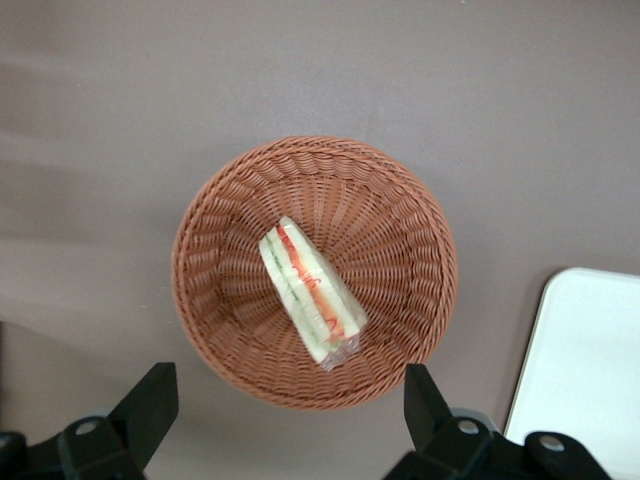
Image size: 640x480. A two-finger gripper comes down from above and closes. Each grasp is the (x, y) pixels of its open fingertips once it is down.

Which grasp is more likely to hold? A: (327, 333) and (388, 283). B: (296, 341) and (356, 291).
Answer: B

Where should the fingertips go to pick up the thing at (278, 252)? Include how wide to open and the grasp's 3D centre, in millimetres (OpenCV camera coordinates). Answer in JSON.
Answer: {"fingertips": [[290, 333], [352, 283]], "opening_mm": 76, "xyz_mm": [-2, 59, 359]}

